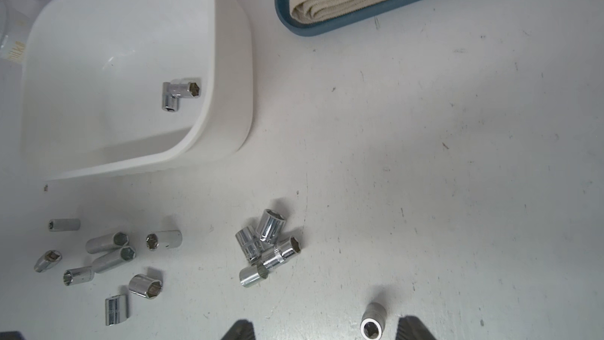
I need to line up with the short socket at x=145, y=286. How far sideways? Measure in mm. Use a full sentence. The left/right displacement of the short socket at x=145, y=286 relative to the tool tip is 153 millimetres left.
how far is the short socket at x=145, y=286 in front of gripper along the direction its pointing
Measure in mm. Use a full sentence. The along-axis distance from the fingertips to the short socket at x=145, y=286 works out to 106 millimetres.
